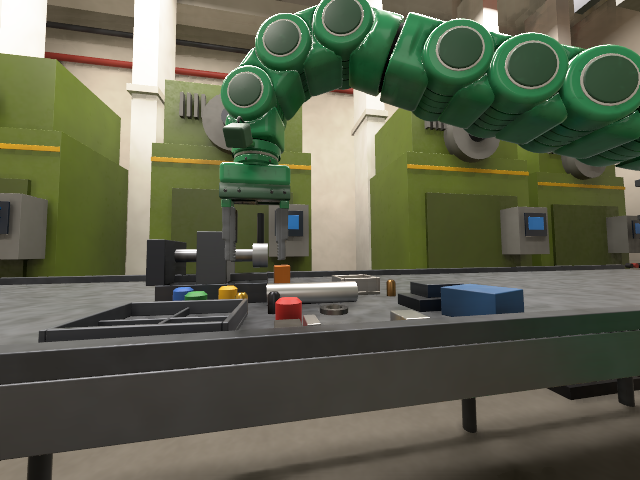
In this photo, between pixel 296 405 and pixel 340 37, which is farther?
pixel 340 37

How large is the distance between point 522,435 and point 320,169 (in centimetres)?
421.5

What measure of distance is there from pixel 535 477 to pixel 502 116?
1.575m

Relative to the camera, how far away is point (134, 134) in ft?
9.364

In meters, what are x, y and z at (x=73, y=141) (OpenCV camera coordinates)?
(-2.056, -0.821, 2.120)

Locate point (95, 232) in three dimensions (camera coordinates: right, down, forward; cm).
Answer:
(-210.9, -7.0, 238.8)

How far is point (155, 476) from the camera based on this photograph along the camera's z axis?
1.118 m

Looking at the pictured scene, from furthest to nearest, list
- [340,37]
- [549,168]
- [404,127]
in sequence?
[549,168] → [404,127] → [340,37]

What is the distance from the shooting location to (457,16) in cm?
438.8

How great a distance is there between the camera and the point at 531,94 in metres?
0.292

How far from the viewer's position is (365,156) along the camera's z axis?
3435 mm

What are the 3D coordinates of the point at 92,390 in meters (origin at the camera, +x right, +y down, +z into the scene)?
(-0.230, 0.152, 0.257)

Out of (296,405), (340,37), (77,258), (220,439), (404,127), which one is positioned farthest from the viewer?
(404,127)

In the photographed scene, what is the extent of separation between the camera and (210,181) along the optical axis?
2285mm

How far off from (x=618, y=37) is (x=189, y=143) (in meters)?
6.863

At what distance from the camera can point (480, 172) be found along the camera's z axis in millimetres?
2581

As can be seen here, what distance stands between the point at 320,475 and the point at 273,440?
0.324 meters

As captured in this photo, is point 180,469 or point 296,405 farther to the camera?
point 180,469

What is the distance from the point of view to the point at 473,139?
2.468 metres

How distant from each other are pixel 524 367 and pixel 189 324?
0.460 m

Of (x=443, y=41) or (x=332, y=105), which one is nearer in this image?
(x=443, y=41)

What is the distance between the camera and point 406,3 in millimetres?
4368

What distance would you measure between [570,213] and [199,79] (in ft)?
19.134
